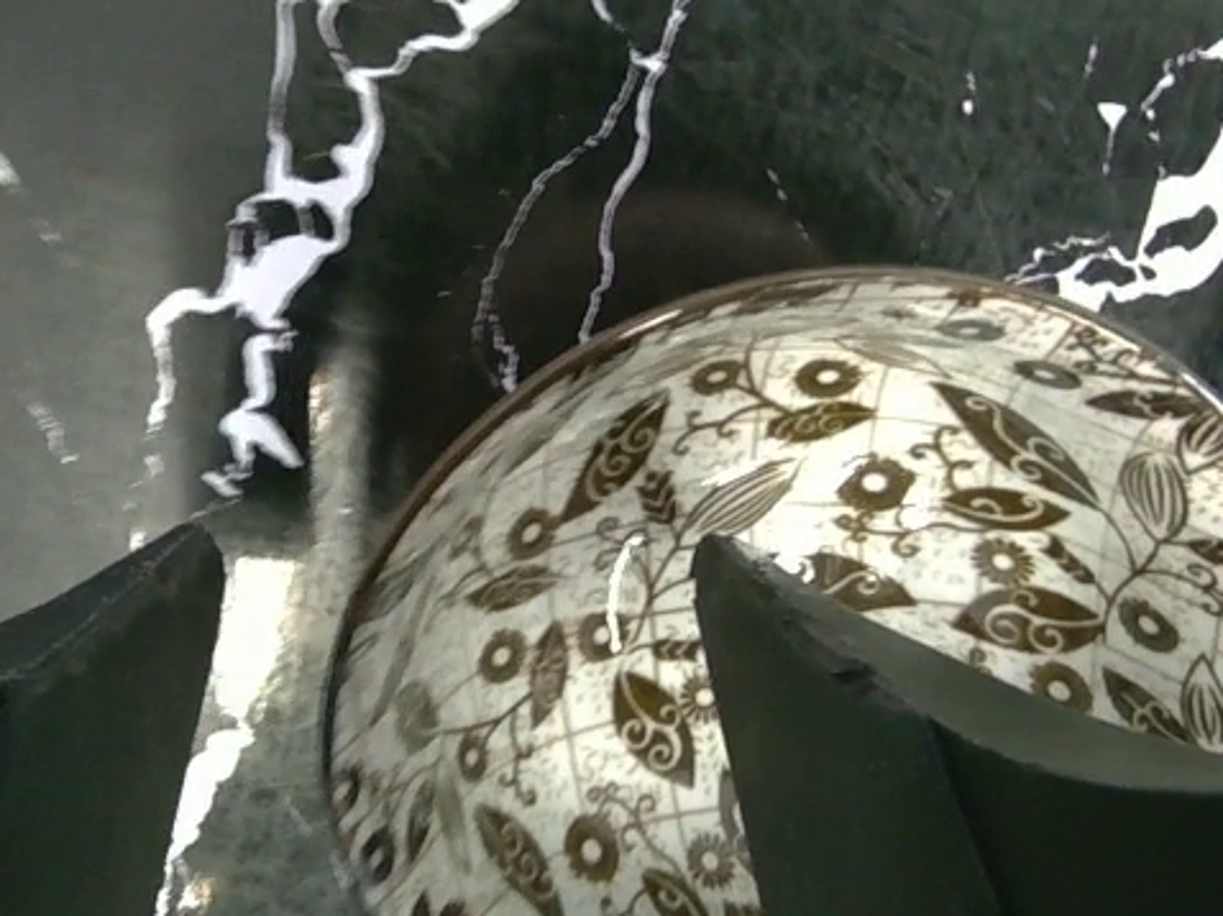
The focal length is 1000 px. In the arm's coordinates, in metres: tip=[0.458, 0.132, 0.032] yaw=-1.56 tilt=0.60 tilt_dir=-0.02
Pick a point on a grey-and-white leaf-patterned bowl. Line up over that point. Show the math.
Grey-and-white leaf-patterned bowl: at (986, 466)
Where the gripper would land: (461, 547)
Gap right in the image ≈ 0.075 m
Gap up in the image ≈ 0.015 m
Image right, in the arm's axes = (cos(yaw), sin(yaw)) = (cos(-1.56), sin(-1.56)) = (0.011, -1.000)
Image up, in the arm's axes = (-sin(yaw), cos(yaw)) = (1.000, 0.011)
Move = gap right × image right + gap up × image up = 0.075 × (0.011, -1.000) + 0.015 × (1.000, 0.011) = (0.016, -0.075) m
Target = tip + move = (0.458, 0.132) + (0.016, -0.075) = (0.474, 0.057) m
Length of the move = √(0.016² + (-0.075)²) = 0.077 m
Lined up before the move (within 0.02 m)? 0.077 ≥ 0.02, so no
